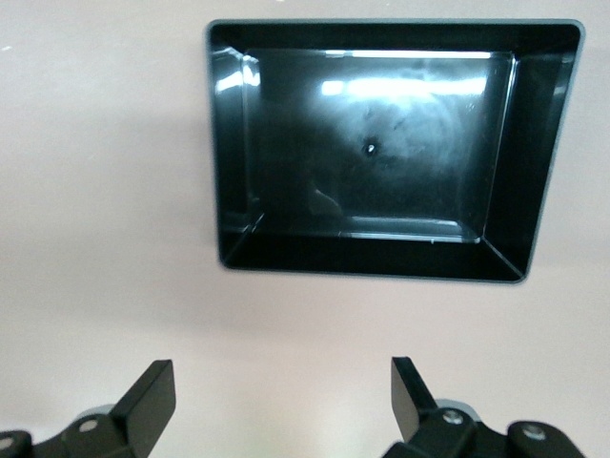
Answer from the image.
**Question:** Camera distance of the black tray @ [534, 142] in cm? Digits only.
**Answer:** 36.8

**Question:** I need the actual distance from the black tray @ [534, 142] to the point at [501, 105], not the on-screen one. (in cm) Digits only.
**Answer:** 7.2

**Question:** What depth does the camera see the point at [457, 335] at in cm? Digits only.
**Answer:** 51.1

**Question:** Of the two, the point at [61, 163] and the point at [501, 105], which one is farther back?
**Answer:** point at [61, 163]

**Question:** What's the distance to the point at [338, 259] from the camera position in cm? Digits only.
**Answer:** 42.6

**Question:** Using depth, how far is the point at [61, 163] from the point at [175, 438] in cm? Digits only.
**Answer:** 47.3

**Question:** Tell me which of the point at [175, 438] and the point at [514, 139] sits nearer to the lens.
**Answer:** point at [514, 139]

